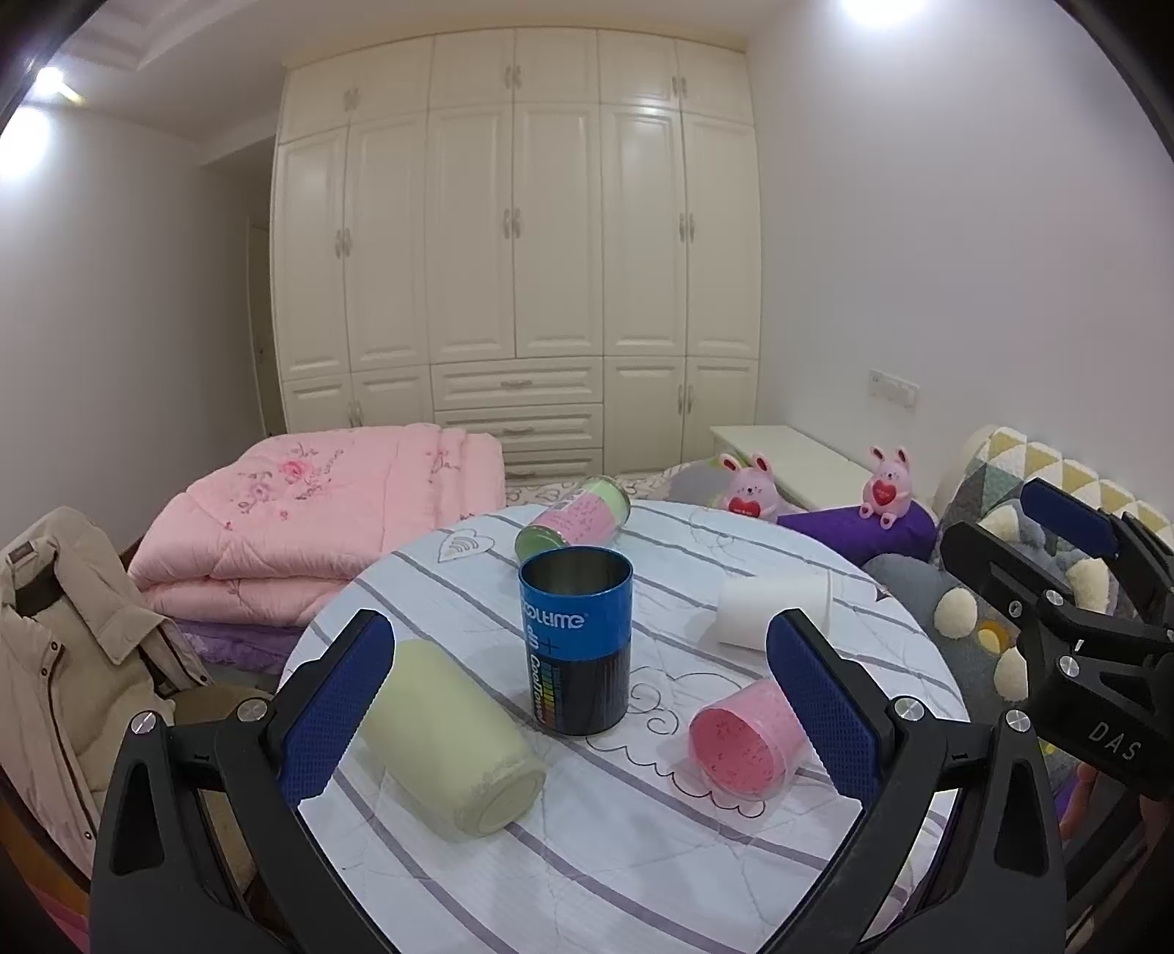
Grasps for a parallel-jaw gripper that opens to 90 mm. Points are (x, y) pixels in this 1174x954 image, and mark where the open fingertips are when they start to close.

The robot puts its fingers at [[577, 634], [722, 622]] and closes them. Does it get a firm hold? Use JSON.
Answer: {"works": false, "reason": "finger_hits_object"}

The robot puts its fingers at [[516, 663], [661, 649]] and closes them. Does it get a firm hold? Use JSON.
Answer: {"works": false, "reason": "slips"}

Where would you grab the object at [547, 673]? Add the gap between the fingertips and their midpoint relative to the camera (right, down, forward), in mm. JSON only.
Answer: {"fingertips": [[503, 614], [647, 614]], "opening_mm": 85, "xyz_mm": [-1, 77, 257]}

